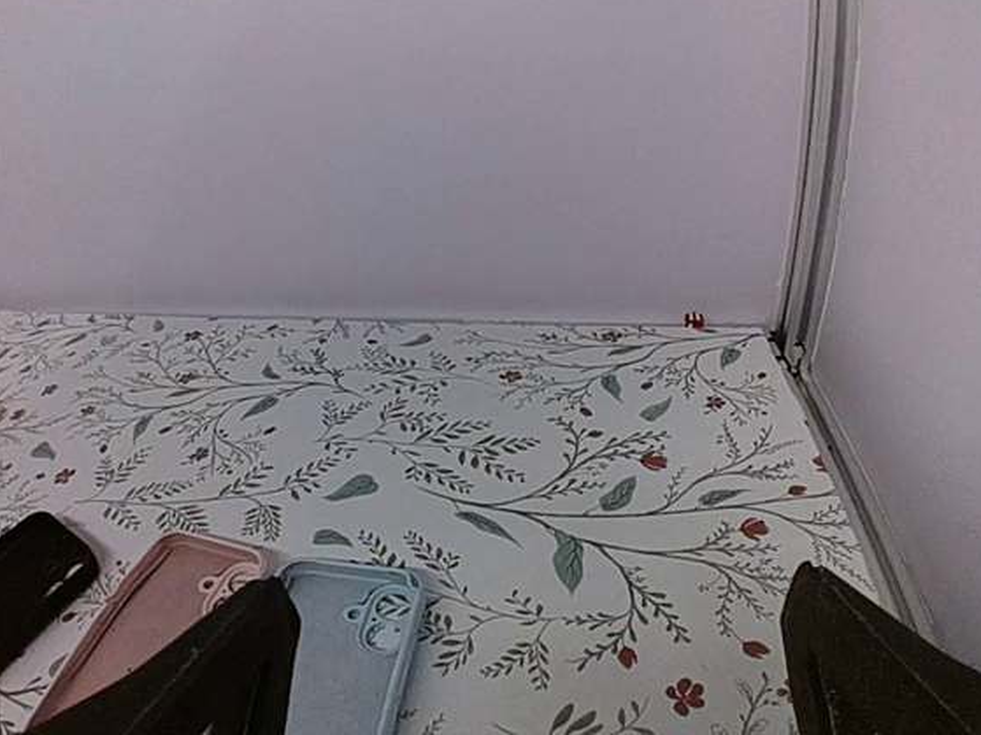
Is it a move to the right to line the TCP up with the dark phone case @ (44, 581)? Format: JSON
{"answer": false}

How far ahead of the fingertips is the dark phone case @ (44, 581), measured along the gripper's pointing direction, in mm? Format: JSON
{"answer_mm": 85}

